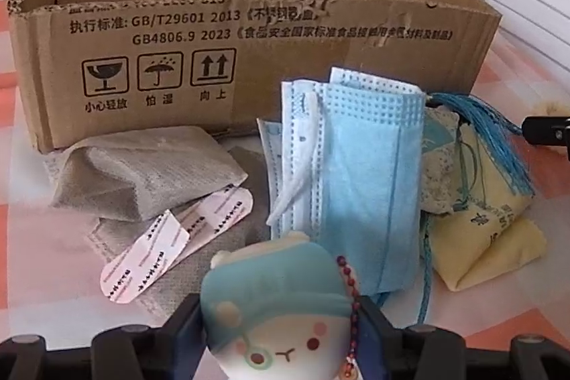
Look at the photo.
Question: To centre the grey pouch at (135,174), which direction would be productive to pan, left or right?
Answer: left

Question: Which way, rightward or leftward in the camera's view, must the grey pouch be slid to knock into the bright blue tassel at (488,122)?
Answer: rightward

